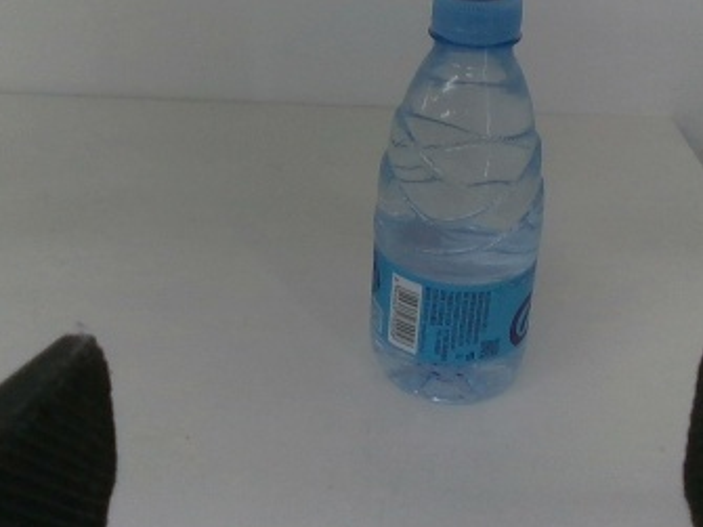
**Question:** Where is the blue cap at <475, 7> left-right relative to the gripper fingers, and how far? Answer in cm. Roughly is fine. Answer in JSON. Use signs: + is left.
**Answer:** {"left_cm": -4}

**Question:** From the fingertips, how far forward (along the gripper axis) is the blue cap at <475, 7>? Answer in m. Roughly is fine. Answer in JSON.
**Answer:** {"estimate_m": 0.22}

